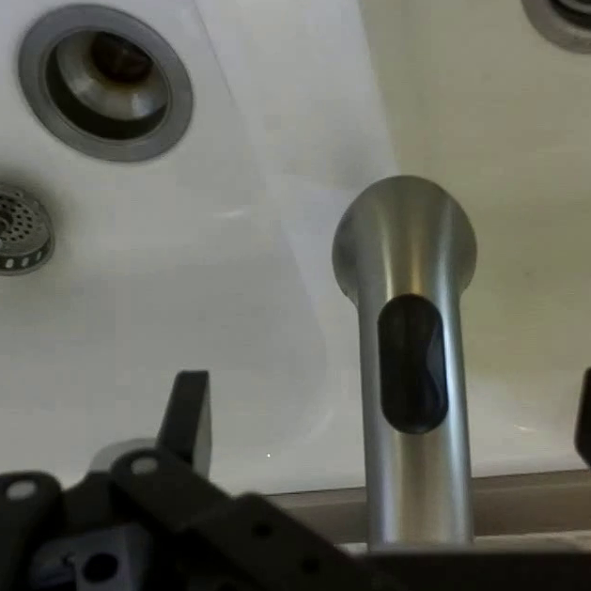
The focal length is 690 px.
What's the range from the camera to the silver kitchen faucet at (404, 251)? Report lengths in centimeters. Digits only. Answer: 22.8
